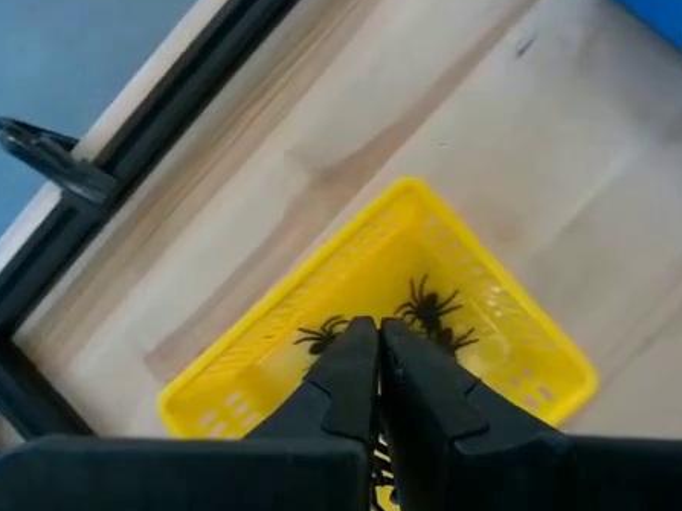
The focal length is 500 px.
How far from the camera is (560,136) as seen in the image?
0.801 ft

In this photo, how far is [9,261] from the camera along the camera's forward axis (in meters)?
0.269

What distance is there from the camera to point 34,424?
10.66 inches

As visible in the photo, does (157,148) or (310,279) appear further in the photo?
(157,148)

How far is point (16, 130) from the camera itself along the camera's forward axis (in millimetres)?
255

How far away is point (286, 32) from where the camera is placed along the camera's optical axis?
0.265 metres

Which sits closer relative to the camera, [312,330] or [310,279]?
[310,279]

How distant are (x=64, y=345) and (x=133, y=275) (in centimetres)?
6.1

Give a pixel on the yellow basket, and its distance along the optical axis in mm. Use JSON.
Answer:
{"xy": [539, 359], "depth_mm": 220}

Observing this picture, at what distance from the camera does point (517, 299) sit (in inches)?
7.61

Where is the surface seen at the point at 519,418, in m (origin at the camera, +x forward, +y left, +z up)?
(0.064, -0.023, -0.021)

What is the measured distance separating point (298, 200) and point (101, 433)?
17.7cm

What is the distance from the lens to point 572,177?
24.3 cm

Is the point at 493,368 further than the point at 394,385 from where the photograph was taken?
Yes

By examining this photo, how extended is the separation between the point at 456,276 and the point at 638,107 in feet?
0.391

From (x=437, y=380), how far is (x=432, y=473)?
1.3cm

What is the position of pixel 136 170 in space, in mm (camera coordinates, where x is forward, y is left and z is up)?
(266, 111, 46)

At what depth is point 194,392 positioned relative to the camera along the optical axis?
229 mm
